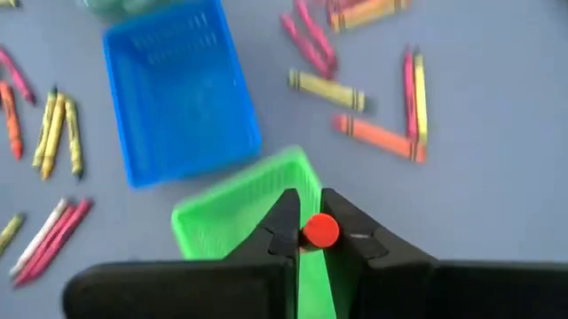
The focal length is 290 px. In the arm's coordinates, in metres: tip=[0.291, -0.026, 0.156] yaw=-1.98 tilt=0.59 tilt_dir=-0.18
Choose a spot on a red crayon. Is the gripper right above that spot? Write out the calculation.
Red crayon: at (320, 231)
Spot straight below the gripper: (321, 215)
Gap right in the picture ≈ 0.004 m
Gap up in the picture ≈ -0.008 m
Picture right, in the arm's axes = (cos(yaw), sin(yaw)) = (cos(-1.98), sin(-1.98)) = (-0.398, -0.917)
Picture up, in the arm's axes = (-sin(yaw), cos(yaw)) = (0.917, -0.398)
Move = gap right × picture right + gap up × picture up = 0.004 × (-0.398, -0.917) + (-0.008) × (0.917, -0.398) = (-0.009, 0.000) m
New position = tip + move = (0.291, -0.026) + (-0.009, 0.000) = (0.282, -0.026) m
Distance to move = √((-0.009)² + 0.000²) = 0.009 m
Lined up (within 0.02 m)? 0.009 < 0.02, so yes
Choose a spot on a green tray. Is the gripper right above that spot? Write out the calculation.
Green tray: at (248, 213)
Spot straight below the gripper: (321, 215)
Gap right in the picture ≈ -0.067 m
Gap up in the picture ≈ 0.003 m
Picture right, in the arm's axes = (cos(yaw), sin(yaw)) = (cos(-1.98), sin(-1.98)) = (-0.398, -0.917)
Picture up, in the arm's axes = (-sin(yaw), cos(yaw)) = (0.917, -0.398)
Move = gap right × picture right + gap up × picture up = -0.067 × (-0.398, -0.917) + 0.003 × (0.917, -0.398) = (0.029, 0.060) m
New position = tip + move = (0.291, -0.026) + (0.029, 0.060) = (0.320, 0.034) m
Distance to move = √(0.029² + 0.060²) = 0.067 m
Lined up (within 0.02 m)? 0.067 ≥ 0.02, so no
